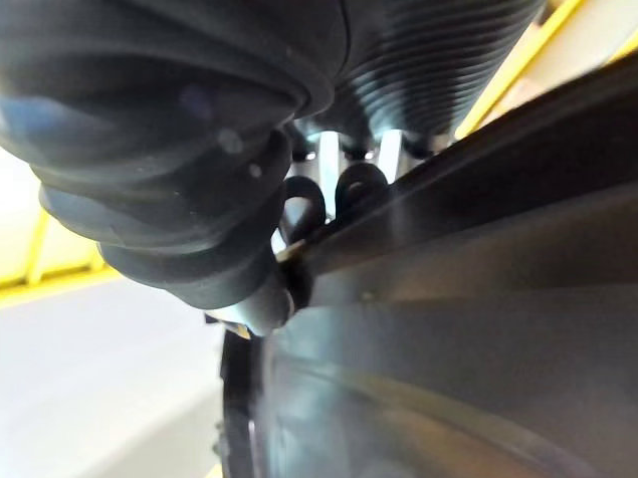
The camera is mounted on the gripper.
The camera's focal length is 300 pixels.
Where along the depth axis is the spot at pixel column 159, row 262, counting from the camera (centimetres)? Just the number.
6.4
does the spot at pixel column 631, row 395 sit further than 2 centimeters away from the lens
yes
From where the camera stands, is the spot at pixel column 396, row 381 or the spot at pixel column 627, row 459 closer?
spot at pixel column 627, row 459
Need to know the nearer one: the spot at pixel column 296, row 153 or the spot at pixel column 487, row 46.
spot at pixel column 487, row 46
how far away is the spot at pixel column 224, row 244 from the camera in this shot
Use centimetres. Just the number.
6.3
